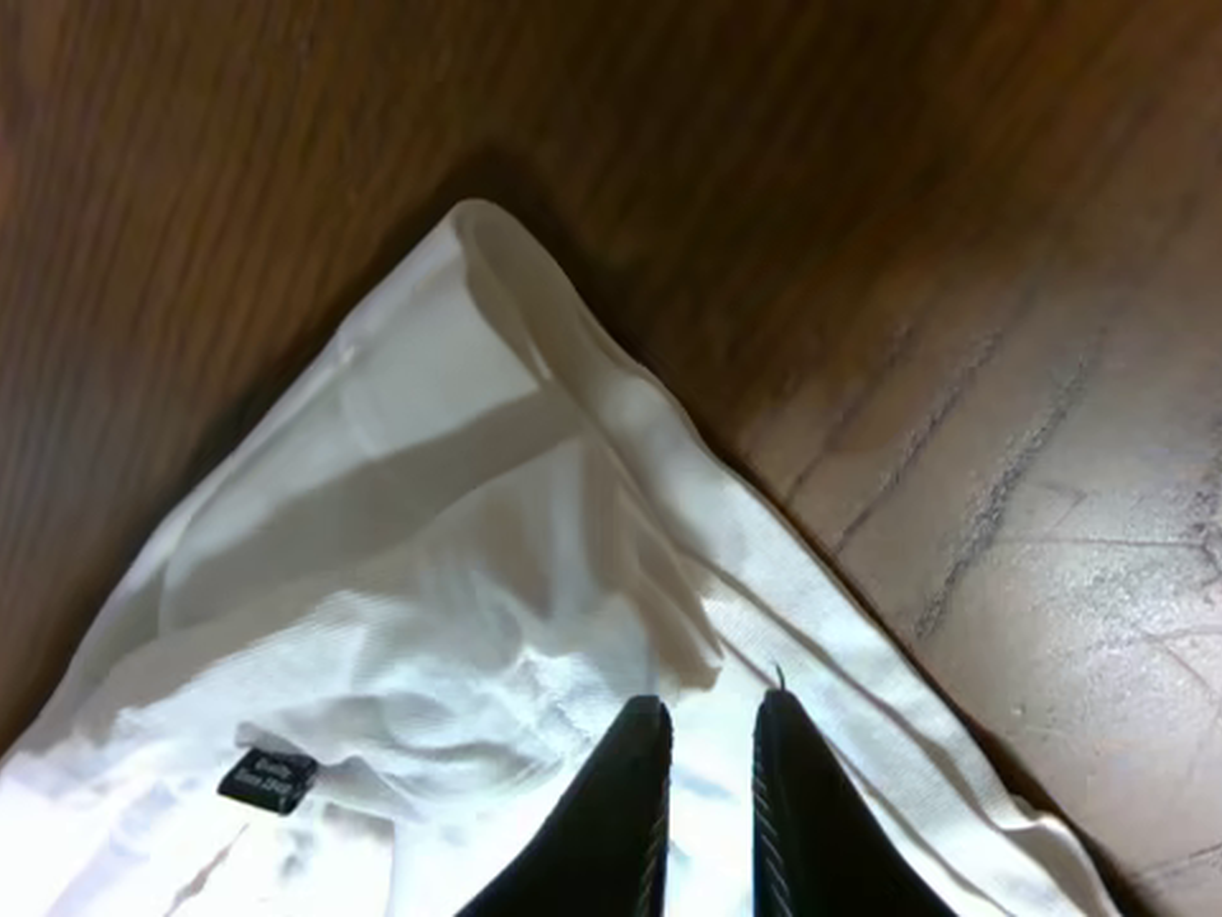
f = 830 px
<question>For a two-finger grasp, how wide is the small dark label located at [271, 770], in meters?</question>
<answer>0.015 meters.</answer>
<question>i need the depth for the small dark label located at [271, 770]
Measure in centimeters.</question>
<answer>16.2 centimeters.</answer>
